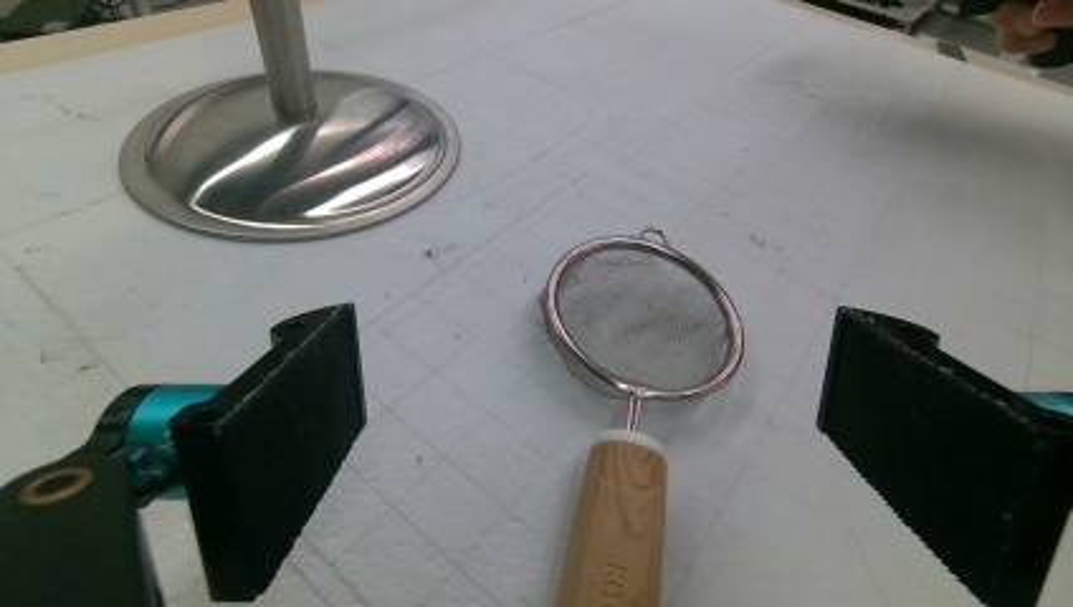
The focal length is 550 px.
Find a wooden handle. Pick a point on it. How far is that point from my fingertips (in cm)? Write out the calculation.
Where the fingertips would meet: at (583, 340), depth ≈ 11.4 cm
Wooden handle: at (613, 572), depth ≈ 12.2 cm
Ahead = object depth - fingertip depth = 12.2 - 11.4 = 0.8 cm
Right of the fingertips ≈ 0.7 cm
Down from the fingertips ≈ 5.2 cm
Distance = √(ahead² + right² + down²) = √(0.8² + 0.7² + 5.2²) = 5.3 cm
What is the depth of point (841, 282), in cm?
23.6
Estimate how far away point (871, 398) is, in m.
0.084
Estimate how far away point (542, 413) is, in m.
0.172
